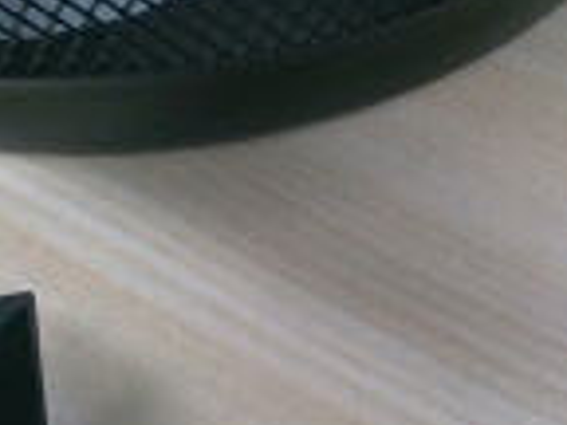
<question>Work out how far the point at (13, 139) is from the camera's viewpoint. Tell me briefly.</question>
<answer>Roughly 139 mm.</answer>
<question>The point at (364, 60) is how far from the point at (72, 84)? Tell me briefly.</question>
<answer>Roughly 43 mm.</answer>
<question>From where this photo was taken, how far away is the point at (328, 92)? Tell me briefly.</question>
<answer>Roughly 135 mm.</answer>
